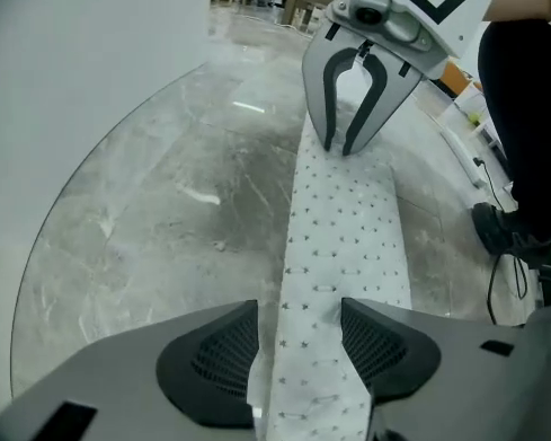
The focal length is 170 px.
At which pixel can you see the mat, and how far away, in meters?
(346, 243), 0.113 meters

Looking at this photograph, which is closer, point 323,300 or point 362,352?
point 362,352

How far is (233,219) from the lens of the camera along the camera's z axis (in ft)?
0.51

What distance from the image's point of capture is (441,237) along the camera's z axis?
0.20 m

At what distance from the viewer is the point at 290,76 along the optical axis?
0.31m

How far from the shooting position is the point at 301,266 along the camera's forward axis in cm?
11.0

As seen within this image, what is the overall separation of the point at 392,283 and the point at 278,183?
0.14 metres

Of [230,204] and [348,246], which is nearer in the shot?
[348,246]

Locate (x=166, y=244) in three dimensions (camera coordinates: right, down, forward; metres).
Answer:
(-0.094, 0.020, 0.137)

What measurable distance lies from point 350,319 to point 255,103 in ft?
0.97

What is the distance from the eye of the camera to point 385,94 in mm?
106

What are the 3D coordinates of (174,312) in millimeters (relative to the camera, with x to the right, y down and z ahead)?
(-80, 71, 117)

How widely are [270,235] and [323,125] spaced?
0.11 metres

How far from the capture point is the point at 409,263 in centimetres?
16.9

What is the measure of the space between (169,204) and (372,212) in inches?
7.25

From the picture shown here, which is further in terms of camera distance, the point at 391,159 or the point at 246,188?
the point at 391,159

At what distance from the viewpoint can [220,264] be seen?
138mm

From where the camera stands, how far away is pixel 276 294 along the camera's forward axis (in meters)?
0.14
